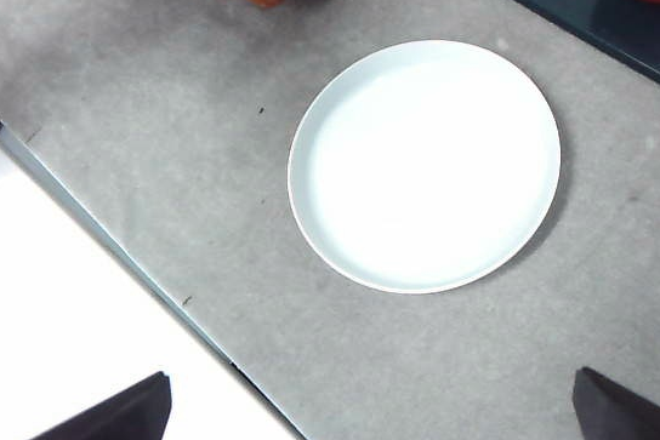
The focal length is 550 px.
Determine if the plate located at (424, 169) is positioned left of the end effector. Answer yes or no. no
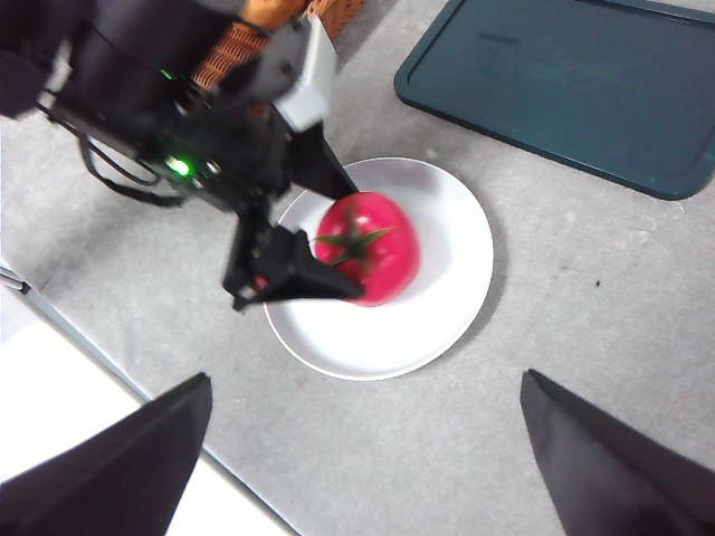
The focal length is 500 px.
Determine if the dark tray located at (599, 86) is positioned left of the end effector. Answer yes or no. no
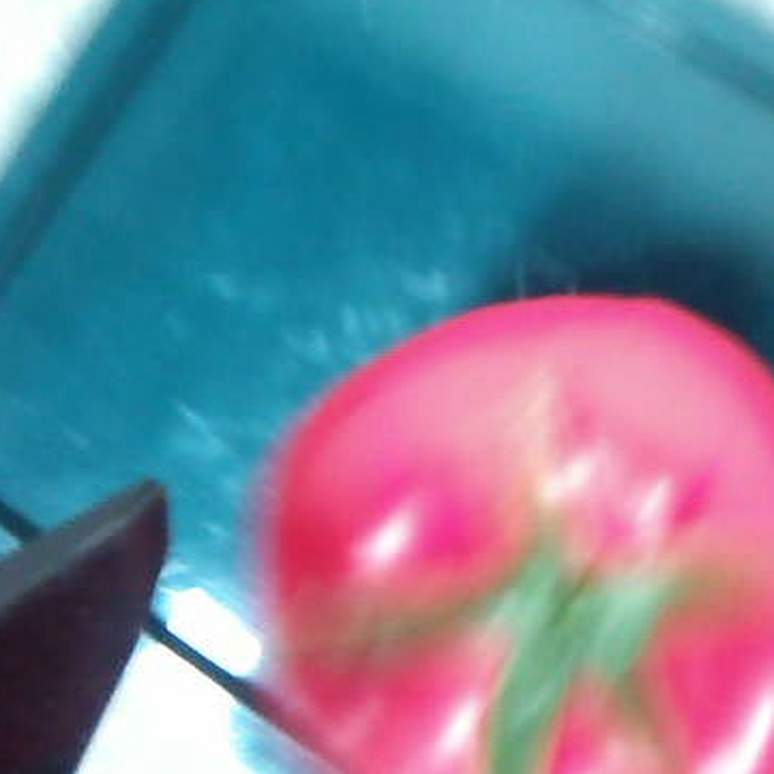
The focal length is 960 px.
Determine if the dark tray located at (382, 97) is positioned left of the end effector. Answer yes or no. yes
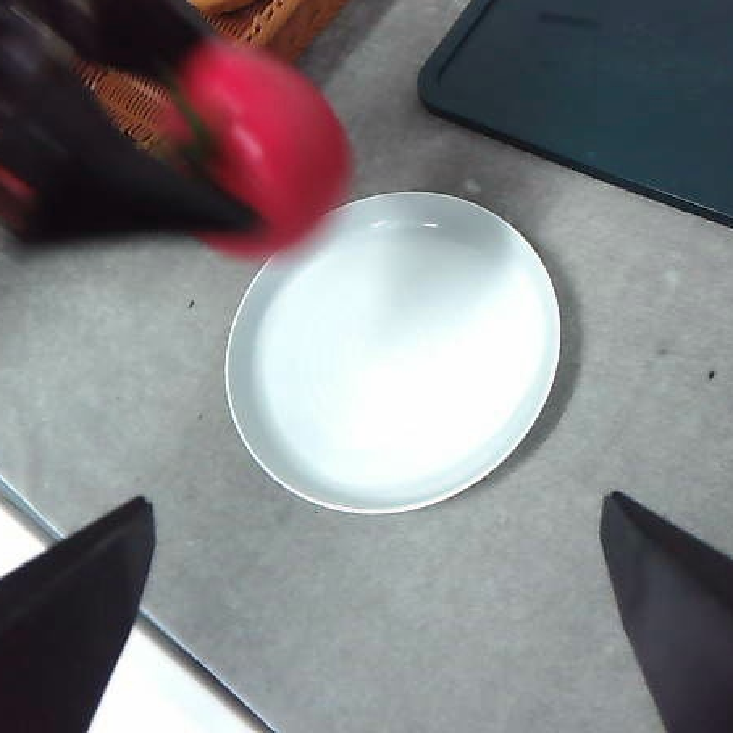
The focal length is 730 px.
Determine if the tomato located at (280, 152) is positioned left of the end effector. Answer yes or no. yes
